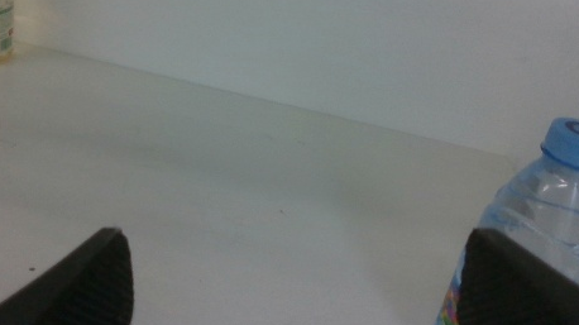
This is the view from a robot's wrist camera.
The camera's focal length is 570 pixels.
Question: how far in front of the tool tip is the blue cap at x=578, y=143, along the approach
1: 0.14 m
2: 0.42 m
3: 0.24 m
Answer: 1

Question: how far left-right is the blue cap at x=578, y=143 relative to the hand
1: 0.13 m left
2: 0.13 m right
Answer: 2

